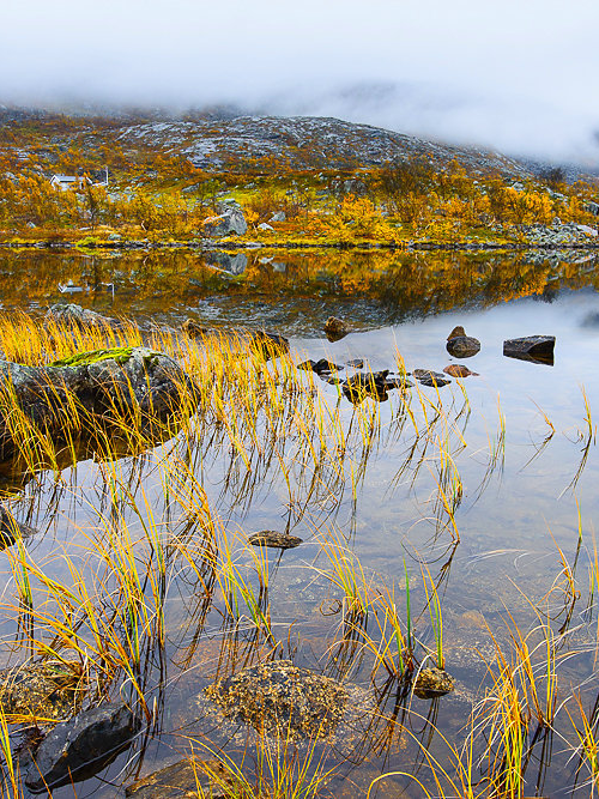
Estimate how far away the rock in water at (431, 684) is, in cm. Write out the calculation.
Edge pixels: (413, 682), (454, 682)
Actual span ≈ 24.6 cm
Apparent span = 454 − 413 = 41 px
Focal length ≈ 630 px
Distance = focal length × actual span ÷ apparent span = 630 × 24.6 ÷ 41 = 378.0 cm
